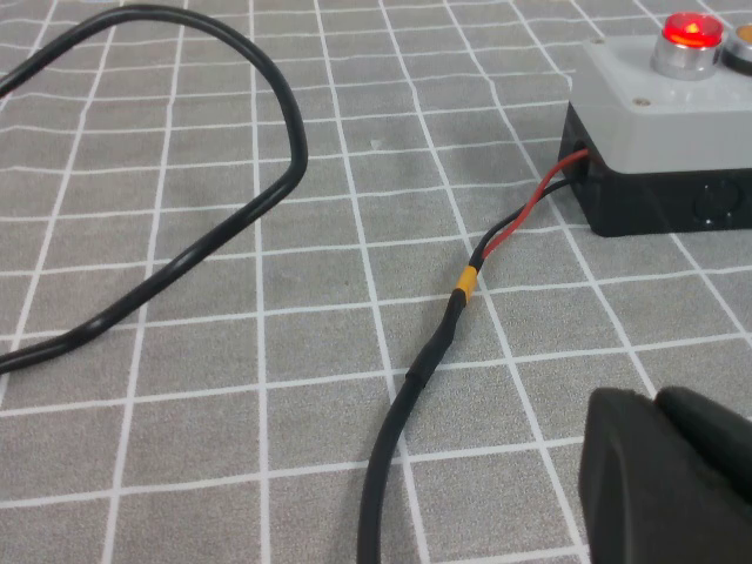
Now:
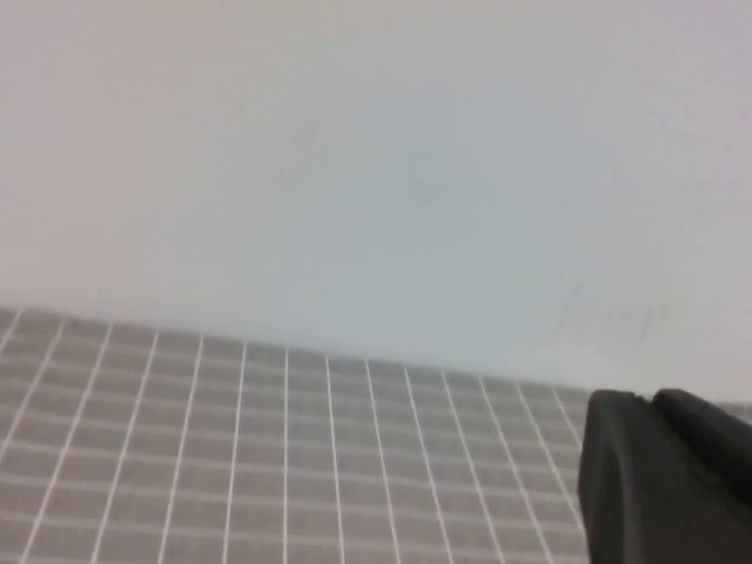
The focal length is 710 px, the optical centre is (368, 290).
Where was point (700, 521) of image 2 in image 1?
on the gripper
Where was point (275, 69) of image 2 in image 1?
out of view
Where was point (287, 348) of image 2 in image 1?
out of view
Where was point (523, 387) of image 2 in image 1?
out of view
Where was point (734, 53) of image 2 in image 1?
out of view
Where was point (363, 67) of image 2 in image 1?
out of view
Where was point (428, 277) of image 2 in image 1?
out of view
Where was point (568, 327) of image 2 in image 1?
out of view
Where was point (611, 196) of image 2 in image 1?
out of view
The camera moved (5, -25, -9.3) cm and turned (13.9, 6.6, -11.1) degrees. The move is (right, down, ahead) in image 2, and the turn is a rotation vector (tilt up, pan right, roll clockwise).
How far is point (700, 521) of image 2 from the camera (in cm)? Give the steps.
In image 1: it moves with the camera, so can't triangulate
Depth ≈ 7.5 cm
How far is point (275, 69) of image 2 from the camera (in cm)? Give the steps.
In image 1: out of view, so can't triangulate
Depth ≈ 67.3 cm
